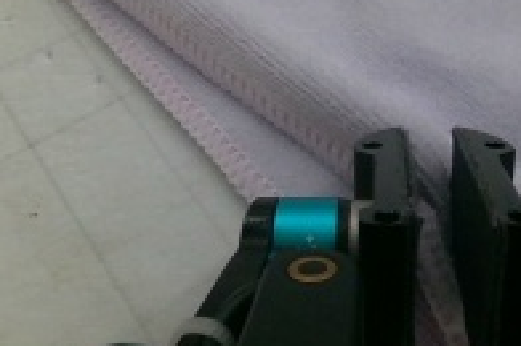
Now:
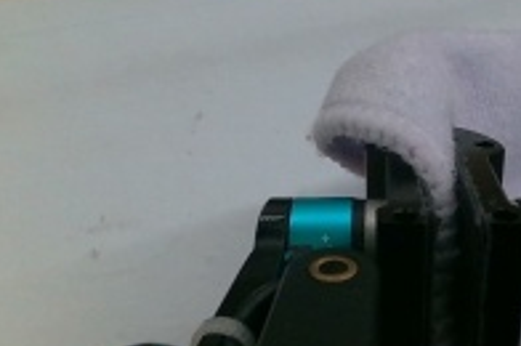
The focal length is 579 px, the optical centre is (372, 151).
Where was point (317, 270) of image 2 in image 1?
on the gripper
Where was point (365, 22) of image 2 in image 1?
out of view
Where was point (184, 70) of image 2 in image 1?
out of view
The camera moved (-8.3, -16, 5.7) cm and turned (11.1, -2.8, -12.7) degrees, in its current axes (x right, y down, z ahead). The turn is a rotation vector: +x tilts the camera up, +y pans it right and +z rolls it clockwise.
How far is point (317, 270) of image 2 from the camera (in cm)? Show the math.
Same point in image 1: it moves with the camera, so can't triangulate
Depth ≈ 7.2 cm
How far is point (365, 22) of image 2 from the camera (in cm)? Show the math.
Same point in image 1: out of view, so can't triangulate
Depth ≈ 26.6 cm
